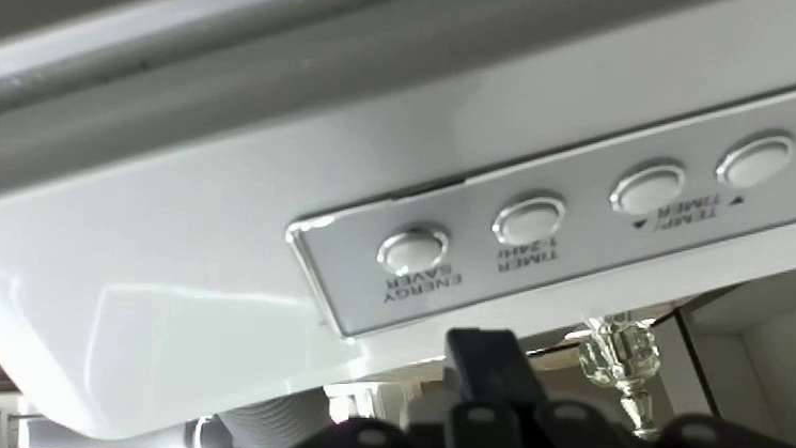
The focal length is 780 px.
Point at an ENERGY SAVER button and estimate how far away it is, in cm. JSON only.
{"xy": [414, 253], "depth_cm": 17.1}
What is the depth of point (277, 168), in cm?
14.6
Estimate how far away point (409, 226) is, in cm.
16.5
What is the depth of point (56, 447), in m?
1.15
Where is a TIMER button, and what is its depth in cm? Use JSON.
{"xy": [528, 220], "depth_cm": 16.7}
